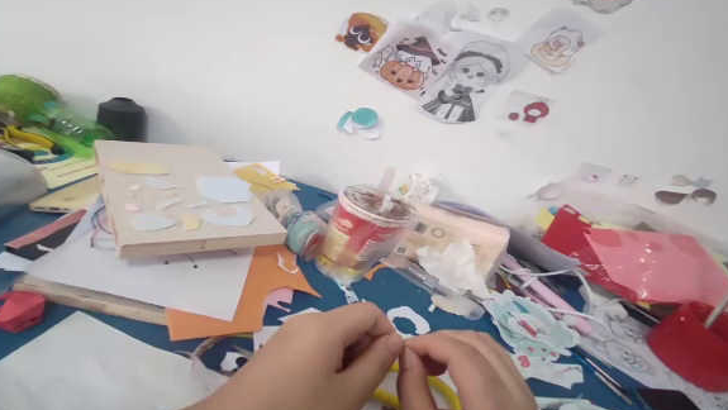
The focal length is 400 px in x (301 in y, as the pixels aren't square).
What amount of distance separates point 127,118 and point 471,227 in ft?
1.75

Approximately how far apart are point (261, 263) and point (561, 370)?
321 millimetres

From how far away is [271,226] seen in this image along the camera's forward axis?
0.39m

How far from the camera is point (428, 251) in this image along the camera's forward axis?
52.2cm

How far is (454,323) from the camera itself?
47.8cm

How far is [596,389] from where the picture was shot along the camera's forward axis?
0.47m

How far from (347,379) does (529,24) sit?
55.8cm

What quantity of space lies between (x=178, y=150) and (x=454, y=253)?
0.37 meters

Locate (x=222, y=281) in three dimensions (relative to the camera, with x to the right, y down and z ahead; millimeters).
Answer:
(-125, 87, 368)

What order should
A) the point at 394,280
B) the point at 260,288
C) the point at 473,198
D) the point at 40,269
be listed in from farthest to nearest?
the point at 473,198 > the point at 394,280 > the point at 260,288 > the point at 40,269

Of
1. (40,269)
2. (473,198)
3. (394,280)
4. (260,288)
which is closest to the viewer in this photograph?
(40,269)

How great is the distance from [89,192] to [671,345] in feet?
2.41

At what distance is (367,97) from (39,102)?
0.50 meters

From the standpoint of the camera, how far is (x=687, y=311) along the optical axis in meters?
0.54

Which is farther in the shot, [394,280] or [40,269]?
[394,280]

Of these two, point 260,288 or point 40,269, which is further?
point 260,288

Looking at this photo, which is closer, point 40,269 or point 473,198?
point 40,269

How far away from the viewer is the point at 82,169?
1.699 feet

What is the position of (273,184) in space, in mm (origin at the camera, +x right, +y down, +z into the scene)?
(-129, -40, 568)

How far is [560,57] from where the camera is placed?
524mm

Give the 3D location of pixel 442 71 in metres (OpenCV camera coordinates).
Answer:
(0.110, -0.250, 0.543)

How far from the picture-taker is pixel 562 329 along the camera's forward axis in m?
0.52

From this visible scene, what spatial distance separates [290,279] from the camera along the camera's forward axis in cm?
43.1
